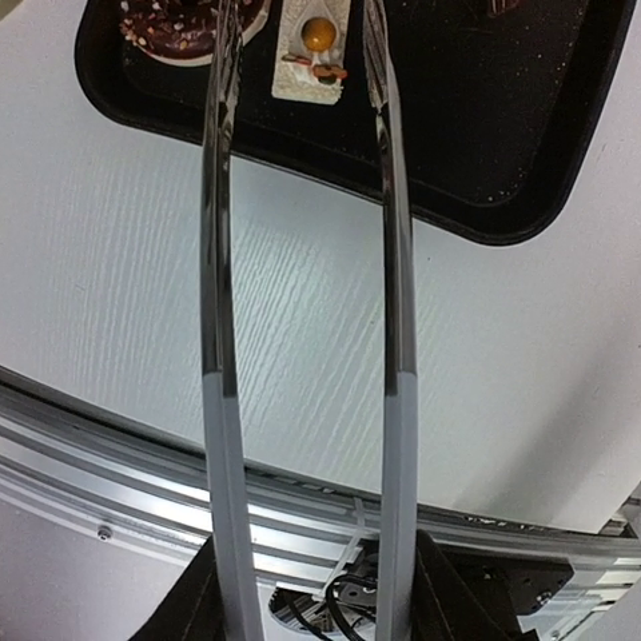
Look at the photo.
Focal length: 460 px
Is the straight-line distance between the gripper's fingertips and the black tray located at x=505, y=92 at most 30 centimeters?
yes
Is the chocolate doughnut located at x=172, y=30 to the right of the black tray located at x=505, y=92 or to the left of it, in the image?
left
Hey, if I want the gripper to line up with the chocolate doughnut located at x=172, y=30, should it head down or up in the picture?
up
